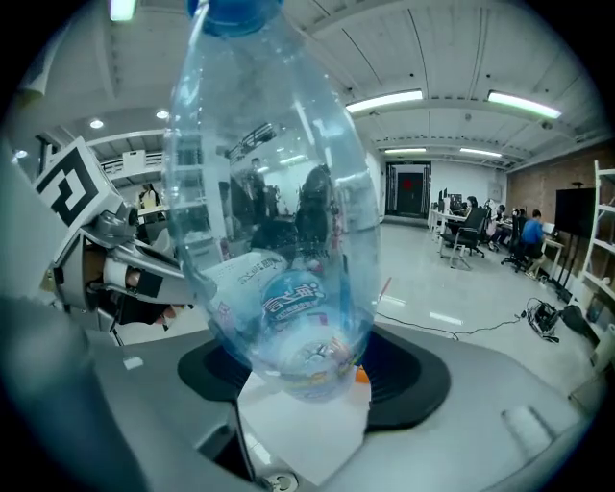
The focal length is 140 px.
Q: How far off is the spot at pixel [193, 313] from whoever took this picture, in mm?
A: approximately 1133 mm
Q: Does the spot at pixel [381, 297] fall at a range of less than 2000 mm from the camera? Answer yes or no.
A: yes
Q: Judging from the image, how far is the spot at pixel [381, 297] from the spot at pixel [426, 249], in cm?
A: approximately 208.0 cm
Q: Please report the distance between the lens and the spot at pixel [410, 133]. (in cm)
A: approximately 279.5 cm
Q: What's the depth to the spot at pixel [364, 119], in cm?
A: approximately 256.9 cm
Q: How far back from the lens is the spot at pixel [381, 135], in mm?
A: approximately 3296 mm
